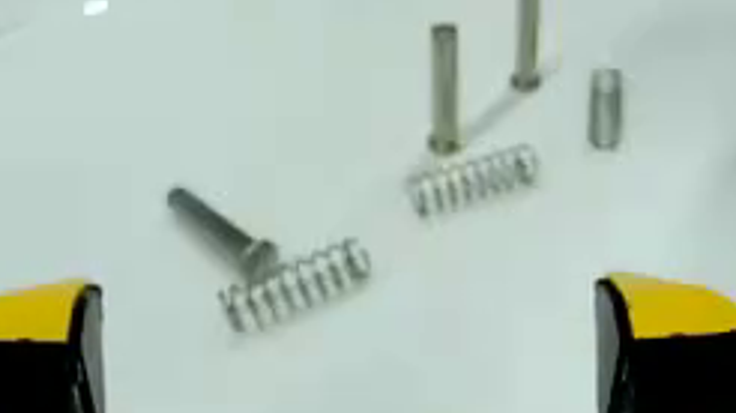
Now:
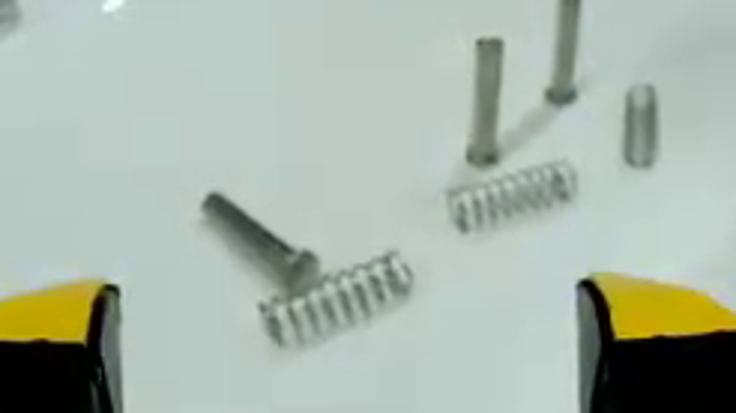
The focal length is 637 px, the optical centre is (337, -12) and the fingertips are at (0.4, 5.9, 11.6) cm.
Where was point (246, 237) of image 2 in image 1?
[208, 229]
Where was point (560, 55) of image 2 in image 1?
[523, 41]
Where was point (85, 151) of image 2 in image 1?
[57, 153]
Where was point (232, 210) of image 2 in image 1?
[195, 203]
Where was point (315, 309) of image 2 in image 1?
[274, 297]
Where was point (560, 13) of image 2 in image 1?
[521, 0]
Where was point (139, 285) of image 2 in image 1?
[114, 283]
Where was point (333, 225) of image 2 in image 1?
[293, 215]
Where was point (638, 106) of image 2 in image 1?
[603, 89]
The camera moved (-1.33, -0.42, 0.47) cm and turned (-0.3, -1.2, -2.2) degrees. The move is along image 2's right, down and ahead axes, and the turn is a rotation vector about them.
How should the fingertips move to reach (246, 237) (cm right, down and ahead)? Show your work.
Same point in image 1: (208, 229)
Lens distortion: too large to triangulate
Depth by eye ≈ 21.9 cm
Right of the camera ≈ -3.3 cm
Down from the camera ≈ 9.1 cm
Offset = (right, down, depth) − fingertips = (-3.3, 9.1, 21.9) − (0.4, 5.9, 11.6) = (-3.7, 3.2, 10.3) cm
Is that point where the fingertips would close? no
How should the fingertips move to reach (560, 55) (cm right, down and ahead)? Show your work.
Same point in image 1: (523, 41)
Lens distortion: too large to triangulate
Depth by eye ≈ 29.8 cm
Right of the camera ≈ 11.0 cm
Down from the camera ≈ 3.3 cm
Offset = (right, down, depth) − fingertips = (11.0, 3.3, 29.8) − (0.4, 5.9, 11.6) = (10.6, -2.6, 18.2) cm
Is that point where the fingertips would close? no
